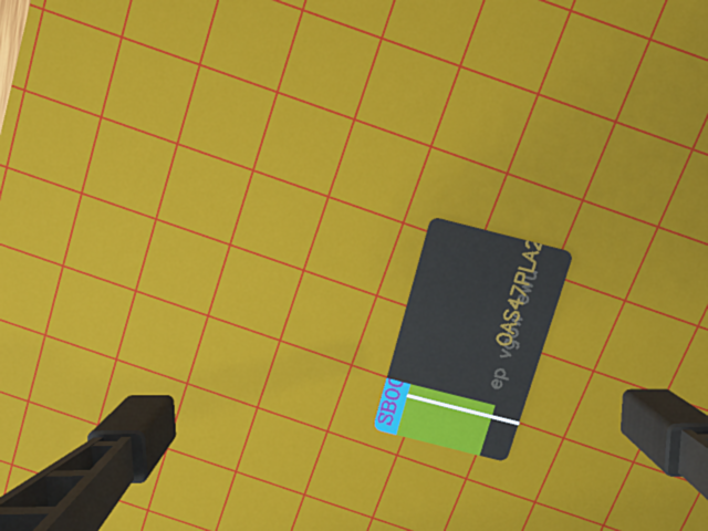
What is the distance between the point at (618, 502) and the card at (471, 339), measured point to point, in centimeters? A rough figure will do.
They're about 9cm apart.

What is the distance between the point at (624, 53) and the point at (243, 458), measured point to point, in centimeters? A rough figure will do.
They're about 21cm apart.

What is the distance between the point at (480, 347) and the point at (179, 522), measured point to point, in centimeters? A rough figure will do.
They're about 14cm apart.

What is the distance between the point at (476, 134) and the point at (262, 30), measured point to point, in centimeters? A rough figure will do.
They're about 8cm apart.

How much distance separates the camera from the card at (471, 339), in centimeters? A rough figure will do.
About 22cm.

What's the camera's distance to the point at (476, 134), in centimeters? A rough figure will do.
Close to 20cm.

